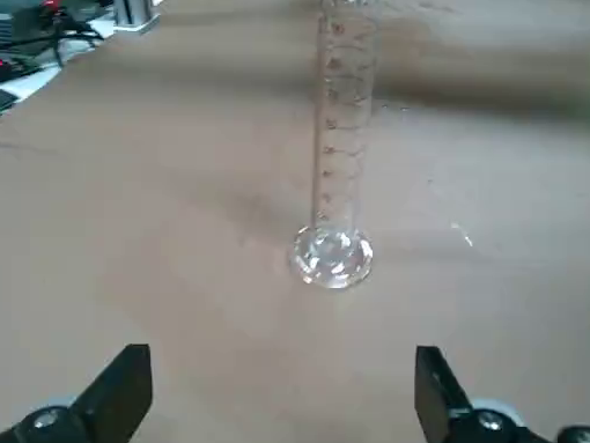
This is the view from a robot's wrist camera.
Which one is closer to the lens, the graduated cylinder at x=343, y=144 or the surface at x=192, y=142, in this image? graduated cylinder at x=343, y=144
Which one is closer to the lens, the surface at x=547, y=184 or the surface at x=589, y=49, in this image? surface at x=547, y=184
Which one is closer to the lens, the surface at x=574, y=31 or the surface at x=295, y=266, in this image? surface at x=295, y=266
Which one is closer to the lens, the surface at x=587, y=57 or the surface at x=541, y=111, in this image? surface at x=541, y=111
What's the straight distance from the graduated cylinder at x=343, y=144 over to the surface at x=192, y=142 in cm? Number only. 23.8
